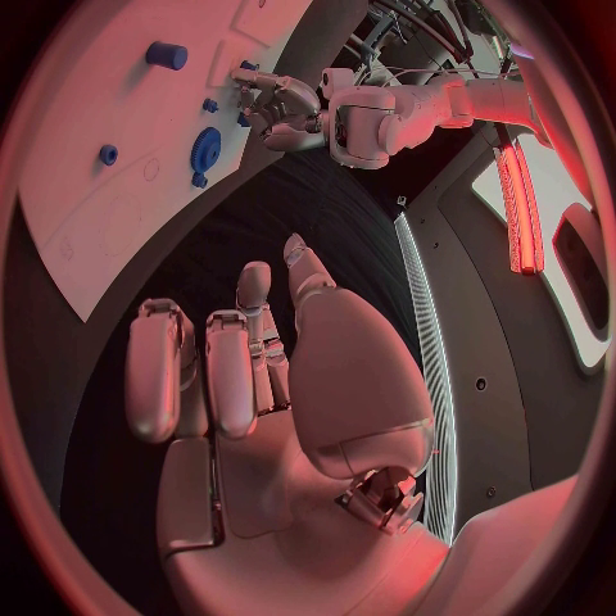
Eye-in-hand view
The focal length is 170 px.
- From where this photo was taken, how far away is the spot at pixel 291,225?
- 1107 millimetres
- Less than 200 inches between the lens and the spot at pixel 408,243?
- yep
